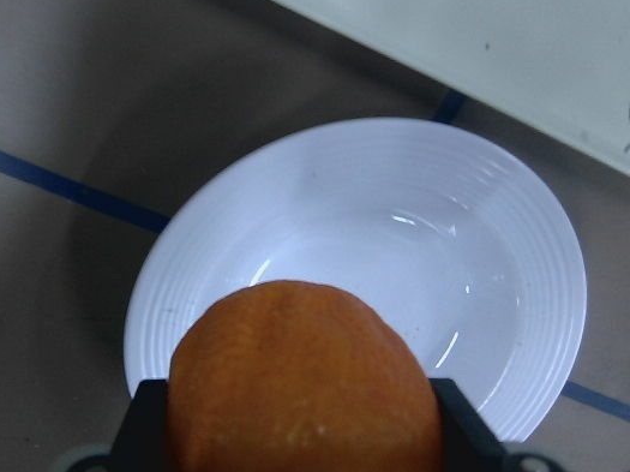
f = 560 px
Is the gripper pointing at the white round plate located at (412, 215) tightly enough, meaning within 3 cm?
No

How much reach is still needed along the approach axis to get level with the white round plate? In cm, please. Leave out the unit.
10.2

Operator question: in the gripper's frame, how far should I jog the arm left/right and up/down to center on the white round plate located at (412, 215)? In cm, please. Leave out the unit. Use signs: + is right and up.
[6.3, 4.3]

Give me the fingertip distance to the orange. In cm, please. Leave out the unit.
4.2

